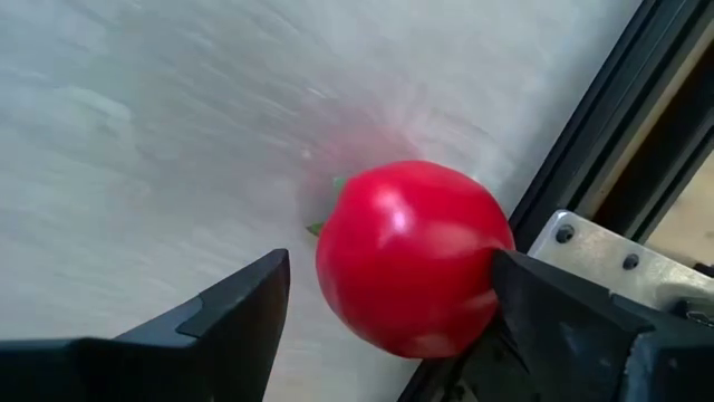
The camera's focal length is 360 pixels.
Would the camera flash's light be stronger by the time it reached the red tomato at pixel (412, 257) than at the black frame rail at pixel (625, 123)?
yes
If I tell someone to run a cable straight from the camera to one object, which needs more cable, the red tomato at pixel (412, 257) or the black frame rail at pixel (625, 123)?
the black frame rail
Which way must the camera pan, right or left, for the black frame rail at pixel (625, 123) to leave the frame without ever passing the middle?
left
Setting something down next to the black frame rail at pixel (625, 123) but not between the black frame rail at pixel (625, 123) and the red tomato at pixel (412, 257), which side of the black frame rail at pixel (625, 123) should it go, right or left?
right
